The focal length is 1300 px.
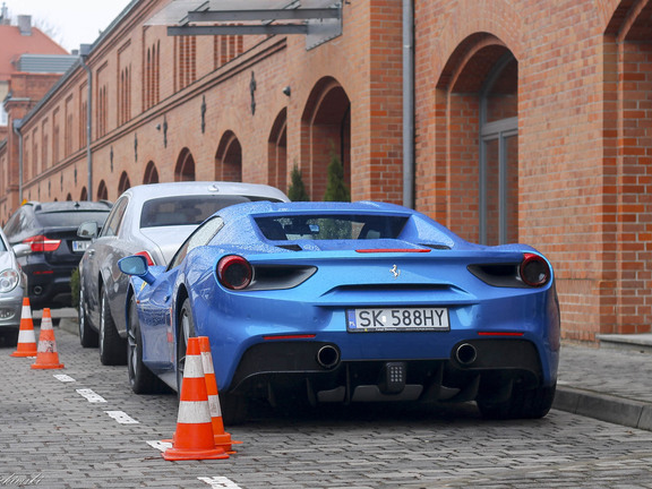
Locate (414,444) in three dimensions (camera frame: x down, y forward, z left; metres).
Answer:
(1.03, 6.70, -0.46)

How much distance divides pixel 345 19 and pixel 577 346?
23.7 ft

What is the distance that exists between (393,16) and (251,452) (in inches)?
443

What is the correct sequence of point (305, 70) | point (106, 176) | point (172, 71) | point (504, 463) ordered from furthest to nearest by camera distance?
point (106, 176), point (172, 71), point (305, 70), point (504, 463)

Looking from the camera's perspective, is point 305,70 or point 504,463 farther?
point 305,70

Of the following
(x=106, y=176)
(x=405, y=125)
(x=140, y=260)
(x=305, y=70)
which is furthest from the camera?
(x=106, y=176)

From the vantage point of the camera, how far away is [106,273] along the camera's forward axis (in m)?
11.5

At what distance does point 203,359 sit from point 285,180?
16.4 metres

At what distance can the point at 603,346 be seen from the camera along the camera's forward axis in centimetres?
1186

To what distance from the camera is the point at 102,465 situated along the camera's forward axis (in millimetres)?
6057

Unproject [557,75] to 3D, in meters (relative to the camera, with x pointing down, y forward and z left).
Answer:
(-1.67, 12.83, -2.29)

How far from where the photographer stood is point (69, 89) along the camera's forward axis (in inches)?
2122

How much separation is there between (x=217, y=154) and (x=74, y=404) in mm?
18518

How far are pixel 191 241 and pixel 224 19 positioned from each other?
9.85 m

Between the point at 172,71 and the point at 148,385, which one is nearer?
the point at 148,385

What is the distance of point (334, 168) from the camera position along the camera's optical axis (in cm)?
1741

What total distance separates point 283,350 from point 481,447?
1127 millimetres

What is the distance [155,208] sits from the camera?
11189 mm

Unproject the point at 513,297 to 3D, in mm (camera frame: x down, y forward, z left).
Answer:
(281, 6940, -1001)

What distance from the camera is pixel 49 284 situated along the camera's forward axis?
17.5m

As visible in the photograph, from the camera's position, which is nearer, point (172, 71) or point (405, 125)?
point (405, 125)

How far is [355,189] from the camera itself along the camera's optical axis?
57.9ft

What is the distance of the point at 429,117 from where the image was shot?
16263mm
